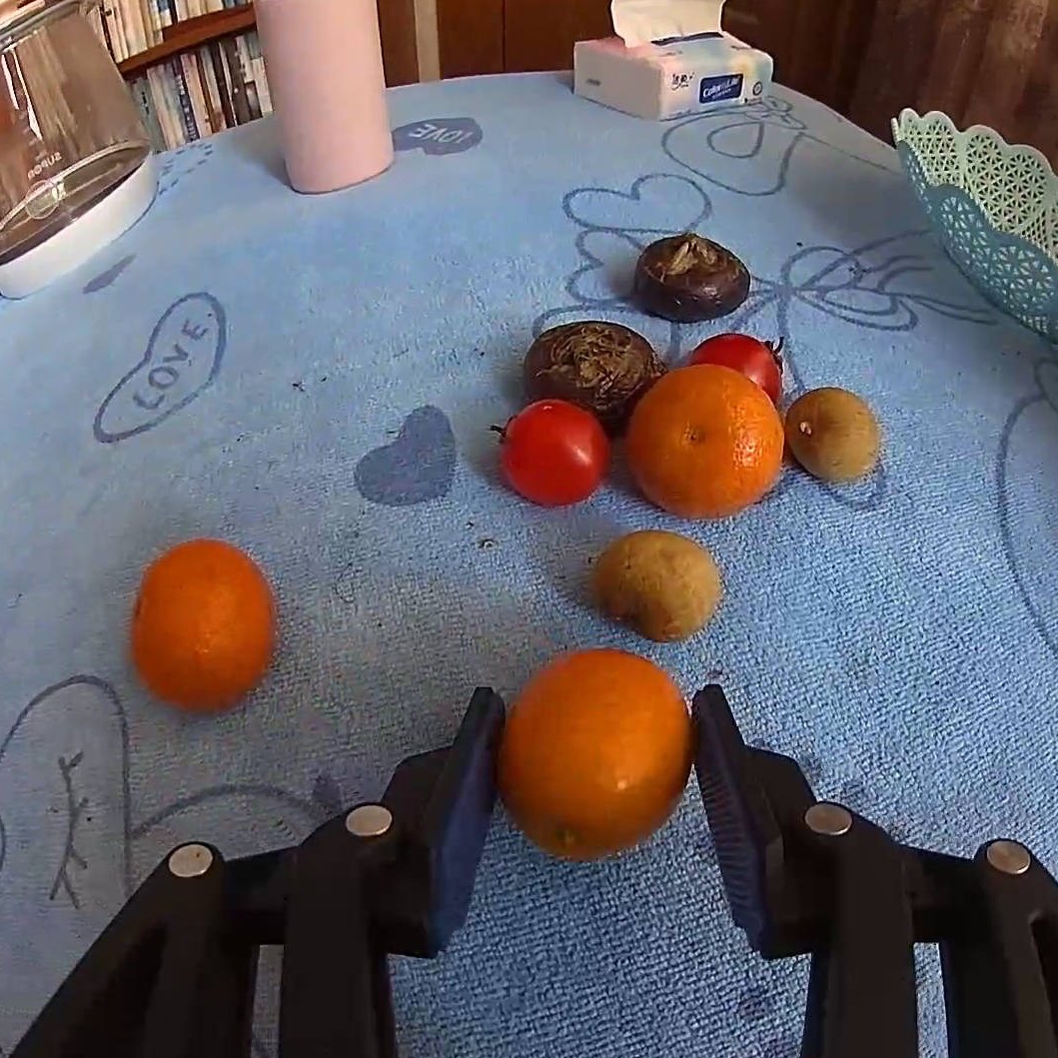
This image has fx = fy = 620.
Determine whether the large round orange seen at (x=594, y=754) is narrower than 70 millimetres. Yes or no?
Yes.
Which has the larger depth value, the mint lattice basket seen at (x=1016, y=223) or the pink tumbler seen at (x=345, y=83)?
mint lattice basket
How distant is the pink tumbler seen at (x=345, y=83) from the white tissue pack seen at (x=666, y=60) in mm? Leave out the unit.
210
